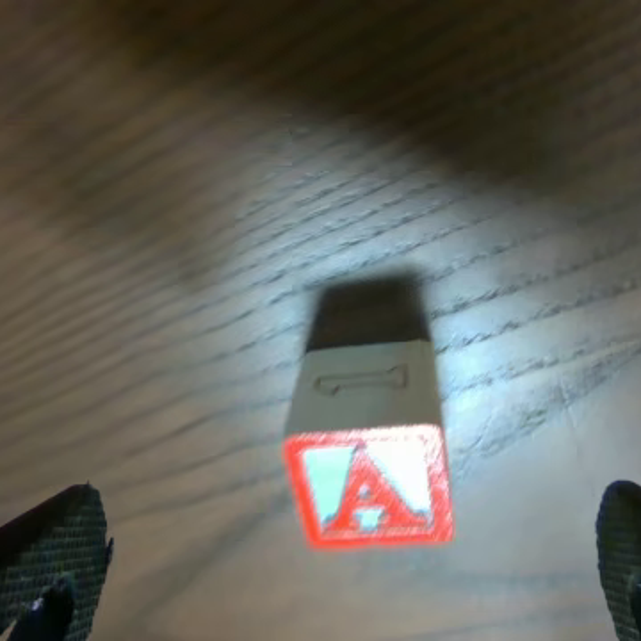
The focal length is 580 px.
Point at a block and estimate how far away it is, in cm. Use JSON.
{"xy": [367, 453], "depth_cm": 10.6}
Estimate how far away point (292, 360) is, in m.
0.133
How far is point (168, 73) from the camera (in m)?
0.106
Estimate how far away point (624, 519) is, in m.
0.087
